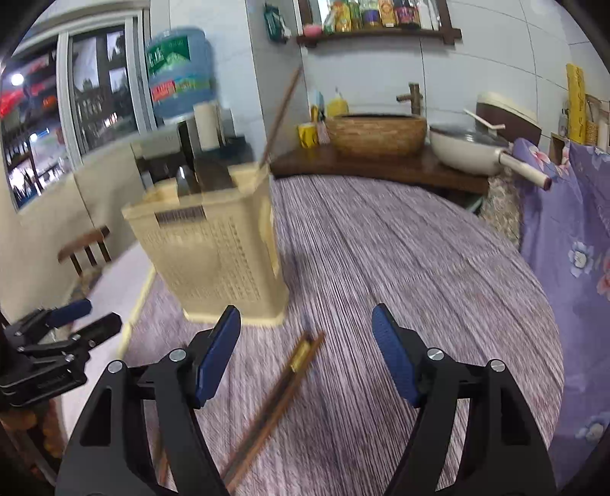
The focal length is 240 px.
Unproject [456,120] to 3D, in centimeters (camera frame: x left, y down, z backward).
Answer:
(-68.2, -56.9, -78.0)

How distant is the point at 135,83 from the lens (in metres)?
0.657

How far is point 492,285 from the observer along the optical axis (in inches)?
9.31

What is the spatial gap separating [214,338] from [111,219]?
1.023 metres

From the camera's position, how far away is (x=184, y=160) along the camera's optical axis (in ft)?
2.317

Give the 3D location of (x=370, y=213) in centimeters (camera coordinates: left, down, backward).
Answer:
(-12.1, -6.3, -42.6)

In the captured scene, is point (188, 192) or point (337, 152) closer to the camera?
point (188, 192)

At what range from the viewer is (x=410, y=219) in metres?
0.390

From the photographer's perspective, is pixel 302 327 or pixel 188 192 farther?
pixel 302 327

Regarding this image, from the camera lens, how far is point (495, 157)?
0.459 metres

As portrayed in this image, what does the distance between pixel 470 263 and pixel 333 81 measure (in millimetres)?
1063

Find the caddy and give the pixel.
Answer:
[217, 248]

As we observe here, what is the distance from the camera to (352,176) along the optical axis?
2.315 ft

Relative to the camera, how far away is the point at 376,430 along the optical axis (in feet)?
0.458

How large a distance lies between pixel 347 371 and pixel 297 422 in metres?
0.067

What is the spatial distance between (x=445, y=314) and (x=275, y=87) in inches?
38.77

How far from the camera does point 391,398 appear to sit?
161mm

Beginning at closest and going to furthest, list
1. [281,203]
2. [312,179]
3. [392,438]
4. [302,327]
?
[392,438] < [302,327] < [281,203] < [312,179]
